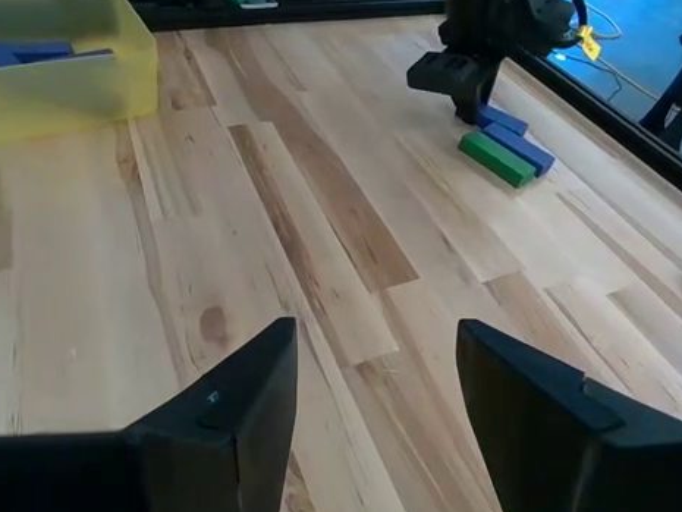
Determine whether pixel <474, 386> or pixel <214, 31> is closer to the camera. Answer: pixel <474, 386>
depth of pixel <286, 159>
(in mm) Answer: 439 mm
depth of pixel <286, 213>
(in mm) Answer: 390 mm
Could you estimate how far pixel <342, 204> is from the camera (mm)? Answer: 405 mm
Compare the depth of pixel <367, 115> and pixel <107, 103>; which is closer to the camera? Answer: pixel <107, 103>
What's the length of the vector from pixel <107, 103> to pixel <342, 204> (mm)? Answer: 234 mm
